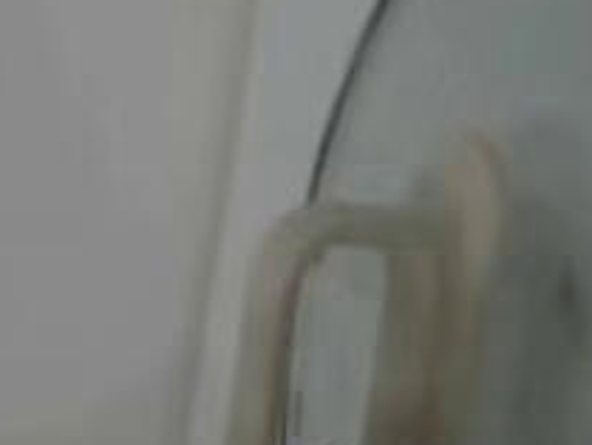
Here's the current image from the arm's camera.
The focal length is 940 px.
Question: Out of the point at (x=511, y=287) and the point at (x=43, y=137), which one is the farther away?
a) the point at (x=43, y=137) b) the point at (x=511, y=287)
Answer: a)

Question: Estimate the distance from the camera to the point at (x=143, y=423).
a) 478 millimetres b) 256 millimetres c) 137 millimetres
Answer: a)

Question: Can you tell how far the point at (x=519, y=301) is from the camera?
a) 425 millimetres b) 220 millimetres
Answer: b)

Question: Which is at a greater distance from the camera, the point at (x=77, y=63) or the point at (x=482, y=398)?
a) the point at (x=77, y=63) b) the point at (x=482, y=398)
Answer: a)

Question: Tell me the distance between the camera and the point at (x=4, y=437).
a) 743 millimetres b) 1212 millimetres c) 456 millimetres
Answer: c)

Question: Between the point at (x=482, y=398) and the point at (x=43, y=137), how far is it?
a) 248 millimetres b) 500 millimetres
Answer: a)

